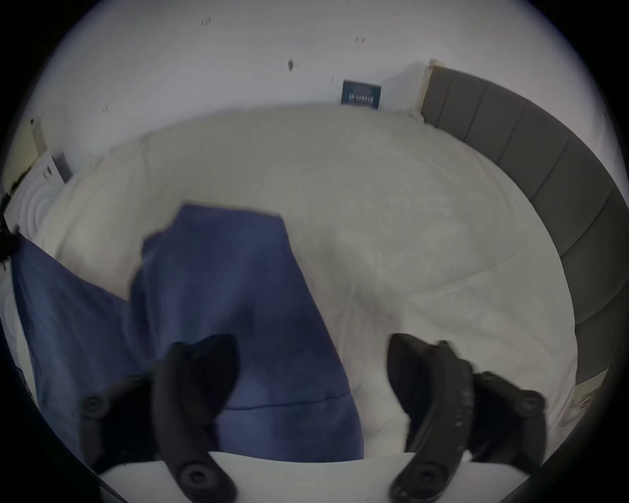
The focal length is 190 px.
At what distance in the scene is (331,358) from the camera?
4.79 inches

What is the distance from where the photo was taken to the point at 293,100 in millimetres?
619

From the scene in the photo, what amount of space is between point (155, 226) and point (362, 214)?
0.863ft

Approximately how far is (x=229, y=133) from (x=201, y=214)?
1.011 ft

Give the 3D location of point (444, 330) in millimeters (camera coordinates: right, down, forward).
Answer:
(118, 72, 134)

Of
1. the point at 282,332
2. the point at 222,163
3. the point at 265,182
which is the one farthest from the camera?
the point at 222,163

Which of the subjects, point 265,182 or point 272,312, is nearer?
point 272,312

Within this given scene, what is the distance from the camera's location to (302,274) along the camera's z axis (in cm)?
15.7

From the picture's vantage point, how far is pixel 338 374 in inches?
4.52

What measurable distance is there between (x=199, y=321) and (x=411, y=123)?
767 mm

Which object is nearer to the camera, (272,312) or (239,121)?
(272,312)

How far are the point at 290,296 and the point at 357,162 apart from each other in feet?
0.780

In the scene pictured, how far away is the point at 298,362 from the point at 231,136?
1.463ft

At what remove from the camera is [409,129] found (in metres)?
0.436

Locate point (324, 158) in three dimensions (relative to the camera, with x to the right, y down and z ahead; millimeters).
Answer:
(16, -151, 275)

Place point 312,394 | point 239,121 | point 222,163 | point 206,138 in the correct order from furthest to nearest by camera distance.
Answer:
point 239,121, point 206,138, point 222,163, point 312,394

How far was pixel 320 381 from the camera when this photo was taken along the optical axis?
0.110 m

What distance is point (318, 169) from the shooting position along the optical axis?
0.834 ft

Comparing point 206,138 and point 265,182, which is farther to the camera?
point 206,138

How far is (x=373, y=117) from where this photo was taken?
1.600 feet

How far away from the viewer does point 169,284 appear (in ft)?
0.431

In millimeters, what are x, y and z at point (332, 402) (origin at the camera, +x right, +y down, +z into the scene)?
(12, 105, 102)

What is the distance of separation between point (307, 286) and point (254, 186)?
15.5cm
